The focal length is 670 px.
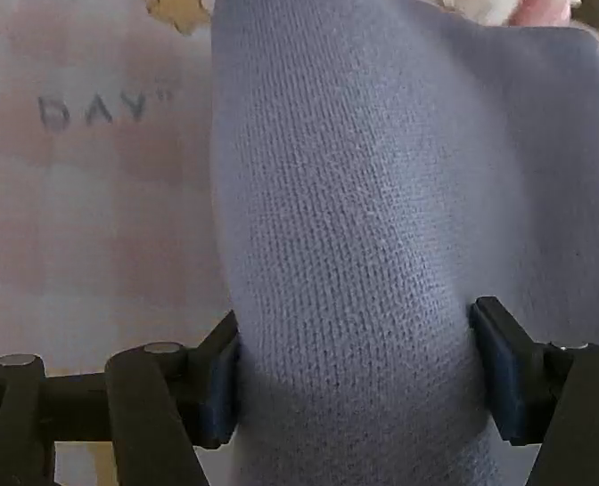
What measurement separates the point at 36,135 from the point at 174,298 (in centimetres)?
8.2

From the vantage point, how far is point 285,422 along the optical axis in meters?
0.114

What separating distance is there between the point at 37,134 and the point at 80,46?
0.054 meters

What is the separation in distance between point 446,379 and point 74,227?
0.158m

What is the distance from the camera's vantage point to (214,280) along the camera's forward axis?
0.806ft

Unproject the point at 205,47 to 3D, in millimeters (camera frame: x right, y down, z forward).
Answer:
(-46, -92, 306)

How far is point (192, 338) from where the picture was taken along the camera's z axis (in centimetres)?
22.9

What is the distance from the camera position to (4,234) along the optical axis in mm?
216

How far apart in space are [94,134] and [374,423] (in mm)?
184

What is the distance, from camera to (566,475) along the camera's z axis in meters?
0.067

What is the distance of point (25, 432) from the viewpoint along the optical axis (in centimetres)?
7.9

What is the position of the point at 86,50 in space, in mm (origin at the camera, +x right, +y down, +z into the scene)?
(-95, -81, 273)

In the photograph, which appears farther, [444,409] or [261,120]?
[261,120]

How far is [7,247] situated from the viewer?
214 millimetres

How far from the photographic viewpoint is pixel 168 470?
7.2 cm

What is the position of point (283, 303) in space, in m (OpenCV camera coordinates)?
(-0.003, 0.011, 0.123)

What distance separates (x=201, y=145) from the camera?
275mm

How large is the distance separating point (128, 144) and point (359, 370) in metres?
0.173
